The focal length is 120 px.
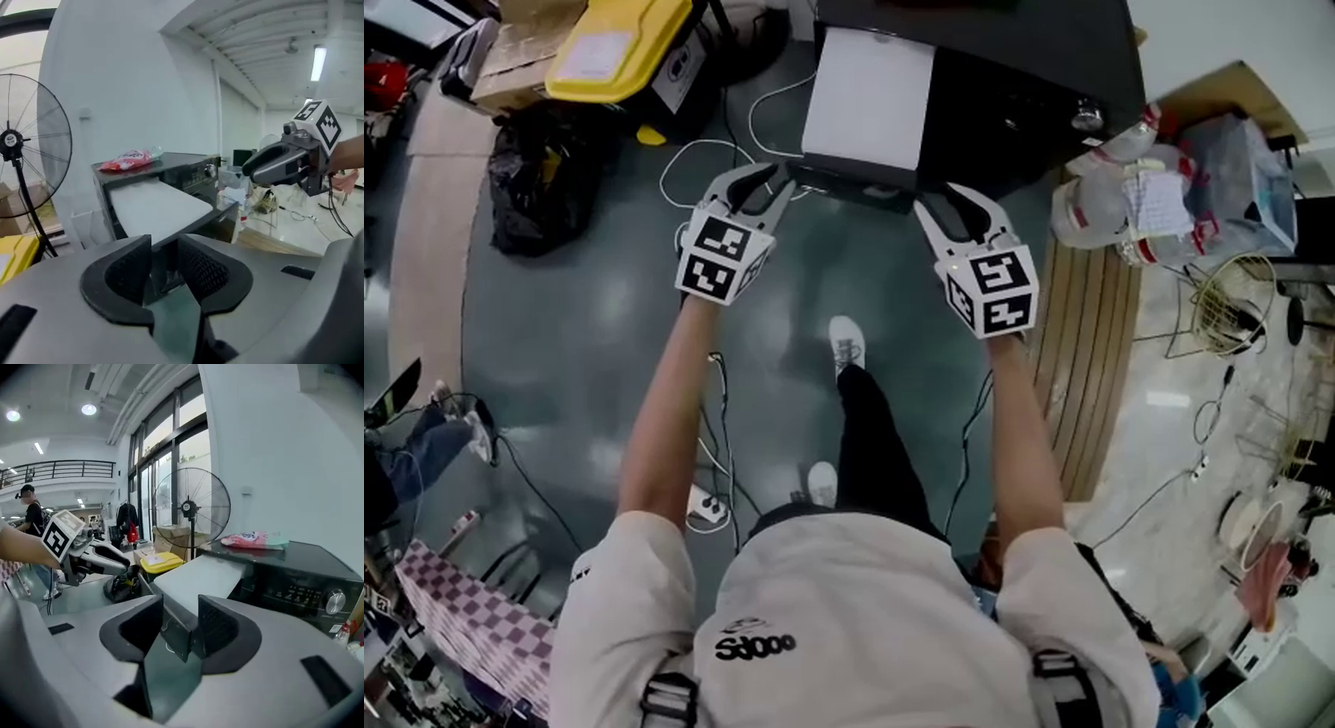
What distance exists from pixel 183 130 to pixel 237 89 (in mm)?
2572

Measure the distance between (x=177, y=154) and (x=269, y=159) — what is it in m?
0.60

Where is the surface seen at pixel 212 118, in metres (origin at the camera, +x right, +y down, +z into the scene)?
(0.506, -1.000, 1.818)

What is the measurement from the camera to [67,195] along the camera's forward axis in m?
0.70

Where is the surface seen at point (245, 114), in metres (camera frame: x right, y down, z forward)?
(1.965, -1.953, 3.221)

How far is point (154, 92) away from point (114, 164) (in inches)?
41.63

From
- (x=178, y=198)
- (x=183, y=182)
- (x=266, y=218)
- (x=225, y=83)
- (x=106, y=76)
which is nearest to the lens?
(x=178, y=198)

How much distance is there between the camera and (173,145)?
4.501 feet

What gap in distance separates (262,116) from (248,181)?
4.12m

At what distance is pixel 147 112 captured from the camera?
3.451ft

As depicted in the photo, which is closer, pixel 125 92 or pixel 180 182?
pixel 180 182

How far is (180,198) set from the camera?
31.5 cm

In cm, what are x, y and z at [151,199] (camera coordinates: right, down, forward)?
(-7.6, 4.5, 30.4)

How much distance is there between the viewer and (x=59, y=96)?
0.49m

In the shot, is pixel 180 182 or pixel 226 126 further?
pixel 226 126

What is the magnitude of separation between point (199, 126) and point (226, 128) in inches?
45.33

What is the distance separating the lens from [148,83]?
974 millimetres

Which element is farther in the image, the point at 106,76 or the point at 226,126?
the point at 226,126

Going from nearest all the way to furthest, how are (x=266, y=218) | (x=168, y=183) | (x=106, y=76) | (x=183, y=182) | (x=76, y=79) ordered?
(x=168, y=183) < (x=183, y=182) < (x=76, y=79) < (x=106, y=76) < (x=266, y=218)

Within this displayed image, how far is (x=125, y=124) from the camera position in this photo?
929mm

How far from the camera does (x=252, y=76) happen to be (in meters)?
2.33

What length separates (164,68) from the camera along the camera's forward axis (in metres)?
1.04

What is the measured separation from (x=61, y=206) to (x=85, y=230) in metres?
0.28
